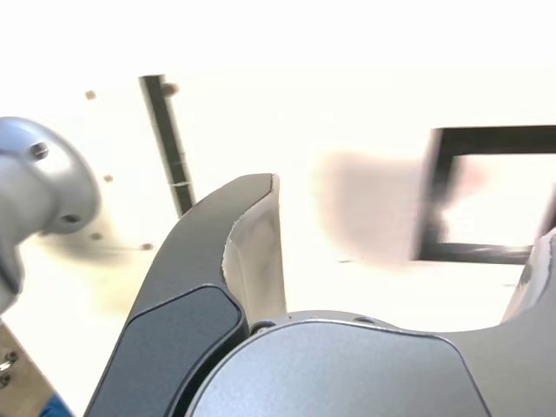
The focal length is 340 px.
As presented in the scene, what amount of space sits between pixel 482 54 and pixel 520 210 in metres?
0.110

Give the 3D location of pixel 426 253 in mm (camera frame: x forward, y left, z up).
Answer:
(259, -116, -34)

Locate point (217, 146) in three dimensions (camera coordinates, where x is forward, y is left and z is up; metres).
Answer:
(0.242, 0.041, 0.045)

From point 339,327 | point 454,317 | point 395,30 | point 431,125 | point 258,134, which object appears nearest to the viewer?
point 339,327

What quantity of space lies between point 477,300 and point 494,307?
1.6 cm

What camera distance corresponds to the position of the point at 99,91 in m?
0.236

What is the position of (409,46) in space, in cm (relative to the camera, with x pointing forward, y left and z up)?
(18.8, -7.5, 9.1)

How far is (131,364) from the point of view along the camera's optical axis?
0.061 m

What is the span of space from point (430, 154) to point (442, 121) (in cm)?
2.2

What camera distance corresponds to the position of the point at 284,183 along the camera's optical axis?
0.816ft

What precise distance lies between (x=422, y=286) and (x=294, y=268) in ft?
0.346

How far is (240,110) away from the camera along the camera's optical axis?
22.5 cm

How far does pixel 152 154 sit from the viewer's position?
255mm

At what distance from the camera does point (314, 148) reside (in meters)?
0.230

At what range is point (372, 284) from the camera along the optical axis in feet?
0.932

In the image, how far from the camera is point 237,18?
197 millimetres

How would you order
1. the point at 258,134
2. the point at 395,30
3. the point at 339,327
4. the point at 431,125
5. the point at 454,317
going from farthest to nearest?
the point at 454,317
the point at 258,134
the point at 431,125
the point at 395,30
the point at 339,327

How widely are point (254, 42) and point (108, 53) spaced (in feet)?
0.324

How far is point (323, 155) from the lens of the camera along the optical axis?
9.10 inches

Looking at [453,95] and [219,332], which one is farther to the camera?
[453,95]

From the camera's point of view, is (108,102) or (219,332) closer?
(219,332)

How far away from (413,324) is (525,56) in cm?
22.1
